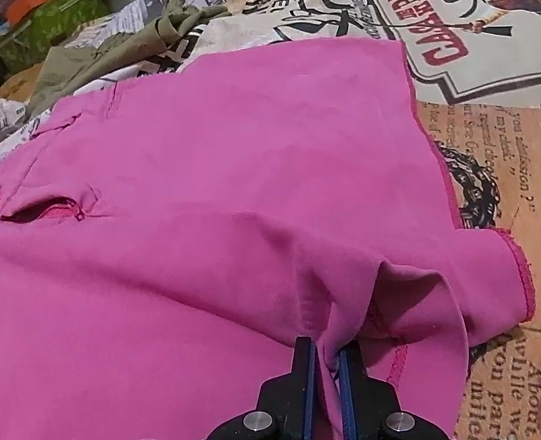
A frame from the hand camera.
nearer item, the spot at [199, 428] vs the spot at [351, 429] ... spot at [351, 429]
lens-to-spot at [440, 349] distance (inches) ... 3.7
depth to the spot at [99, 137] (inches) ... 8.9
viewer distance to the spot at [354, 339] (inches) ... 4.0
